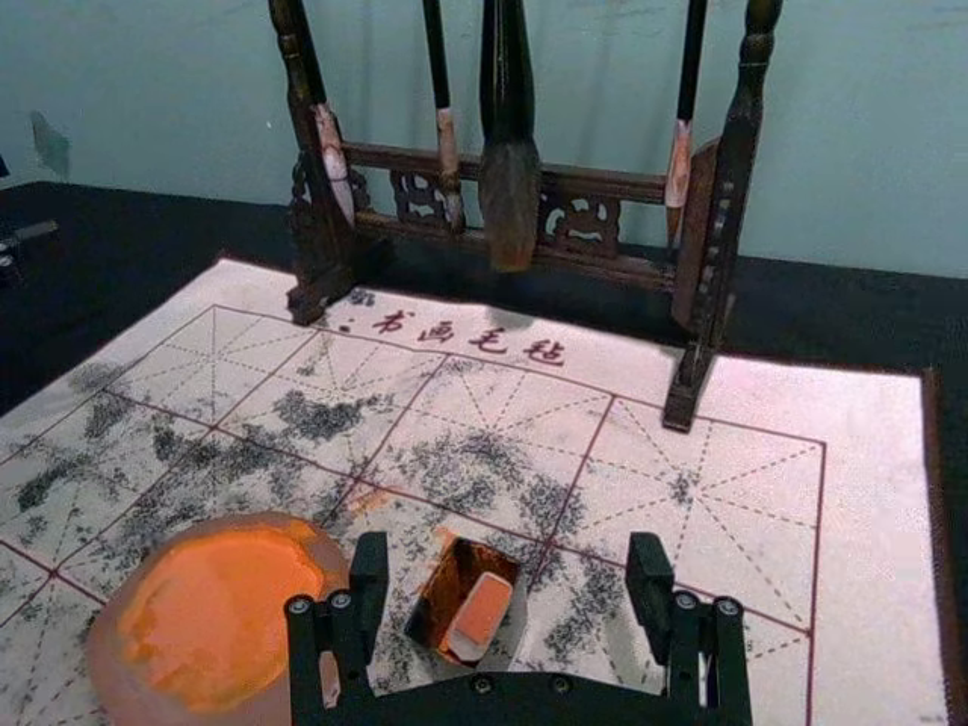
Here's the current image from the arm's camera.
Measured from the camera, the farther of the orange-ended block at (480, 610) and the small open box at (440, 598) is the small open box.
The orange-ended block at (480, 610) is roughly 12 millimetres across.
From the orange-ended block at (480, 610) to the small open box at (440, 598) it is 42 millimetres.
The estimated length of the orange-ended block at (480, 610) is 25 millimetres.
